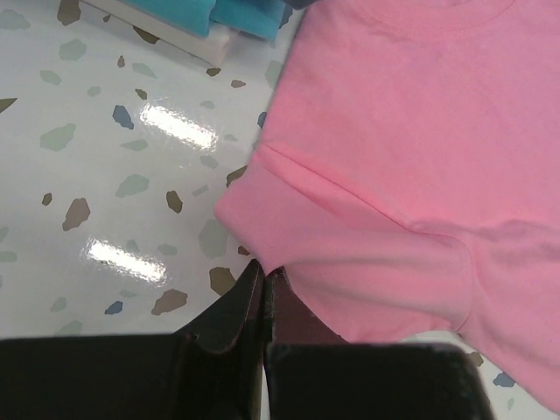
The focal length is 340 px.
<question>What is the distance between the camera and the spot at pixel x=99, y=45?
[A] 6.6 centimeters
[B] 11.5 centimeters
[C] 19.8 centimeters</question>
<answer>C</answer>
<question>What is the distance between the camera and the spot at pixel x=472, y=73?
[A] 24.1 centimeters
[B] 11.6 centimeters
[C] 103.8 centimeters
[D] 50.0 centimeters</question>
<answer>A</answer>
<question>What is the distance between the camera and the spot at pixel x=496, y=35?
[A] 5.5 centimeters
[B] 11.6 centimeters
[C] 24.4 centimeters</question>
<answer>C</answer>
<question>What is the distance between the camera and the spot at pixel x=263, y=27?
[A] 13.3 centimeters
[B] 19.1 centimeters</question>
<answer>B</answer>
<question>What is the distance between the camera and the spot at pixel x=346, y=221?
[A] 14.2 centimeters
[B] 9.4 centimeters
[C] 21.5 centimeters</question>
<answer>C</answer>
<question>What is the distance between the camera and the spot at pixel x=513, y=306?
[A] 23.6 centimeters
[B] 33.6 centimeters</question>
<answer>A</answer>
